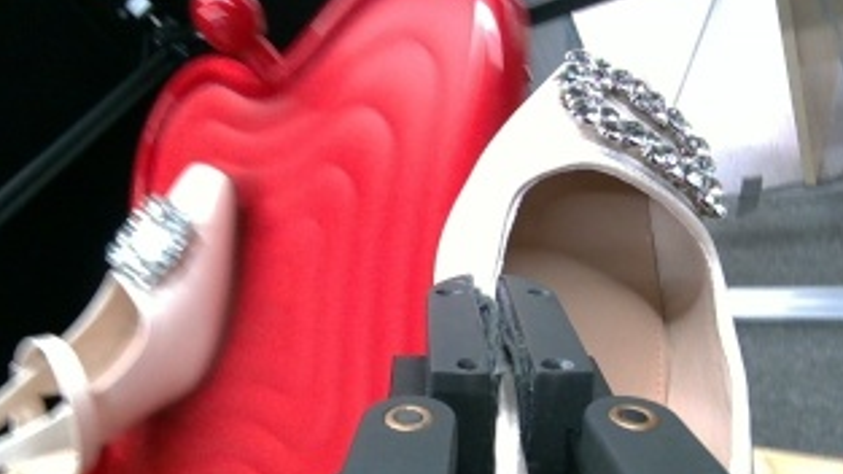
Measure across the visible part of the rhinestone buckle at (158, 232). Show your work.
Real span ≈ 4.1 cm
Opposite edges: (126, 278), (177, 208)
Span in the image = √((177 - 126)² + (278 - 208)²) = 87 px
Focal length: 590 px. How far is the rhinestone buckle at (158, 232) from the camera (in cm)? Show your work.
Distance from the camera = focal length · real span / span in the image = 590 · 4.1 / 87 = 27.8 cm
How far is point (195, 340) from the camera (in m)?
0.281
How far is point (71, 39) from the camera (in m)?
1.105
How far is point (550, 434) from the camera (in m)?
0.081
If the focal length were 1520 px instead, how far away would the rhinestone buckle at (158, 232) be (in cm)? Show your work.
Distance from the camera = focal length · real span / span in the image = 1520 · 4.1 / 87 = 71.6 cm
